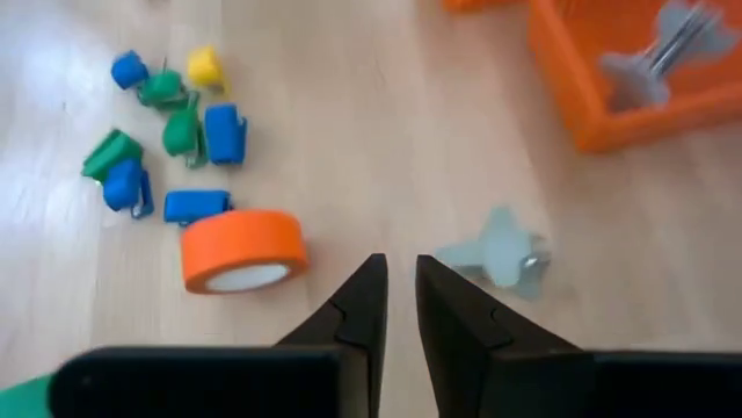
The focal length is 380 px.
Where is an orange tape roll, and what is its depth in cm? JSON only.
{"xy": [241, 251], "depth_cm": 16.6}
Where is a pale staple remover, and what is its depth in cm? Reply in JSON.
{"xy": [499, 251], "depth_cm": 18.4}
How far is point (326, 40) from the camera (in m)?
0.27
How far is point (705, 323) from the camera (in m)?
0.18
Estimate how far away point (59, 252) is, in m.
0.25
